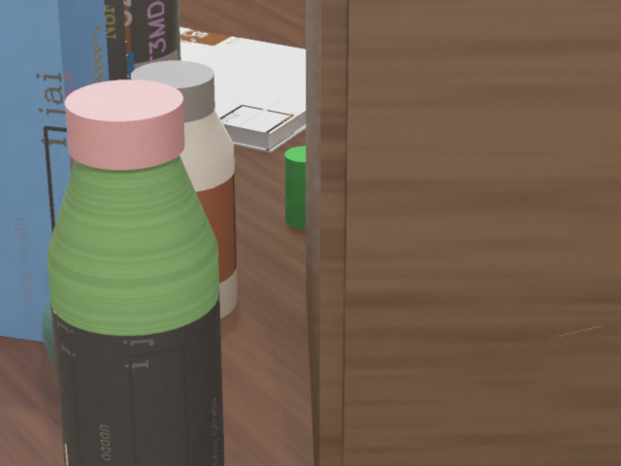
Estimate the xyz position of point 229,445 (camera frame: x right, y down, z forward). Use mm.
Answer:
(-26, 69, 485)

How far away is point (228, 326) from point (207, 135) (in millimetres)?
74

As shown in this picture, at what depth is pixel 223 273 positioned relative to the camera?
55.5 cm

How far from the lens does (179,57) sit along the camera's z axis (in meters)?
0.655

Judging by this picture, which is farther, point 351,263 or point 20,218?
point 20,218

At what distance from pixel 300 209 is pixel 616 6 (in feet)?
0.950

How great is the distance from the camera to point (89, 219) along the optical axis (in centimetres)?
37.7

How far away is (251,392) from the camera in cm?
51.4

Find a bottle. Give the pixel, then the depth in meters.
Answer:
(135, 287), 0.377 meters

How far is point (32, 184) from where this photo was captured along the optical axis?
20.33 inches

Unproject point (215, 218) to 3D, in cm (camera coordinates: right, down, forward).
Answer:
(-3.5, -0.5, 54.3)

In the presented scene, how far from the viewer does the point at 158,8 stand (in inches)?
24.74

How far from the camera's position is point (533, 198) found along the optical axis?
37.3 centimetres

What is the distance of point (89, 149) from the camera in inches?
14.61

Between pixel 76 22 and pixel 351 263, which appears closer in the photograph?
pixel 351 263

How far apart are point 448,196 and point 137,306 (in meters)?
0.084

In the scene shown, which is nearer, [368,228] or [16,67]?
[368,228]

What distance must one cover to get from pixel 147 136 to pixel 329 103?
0.046 metres
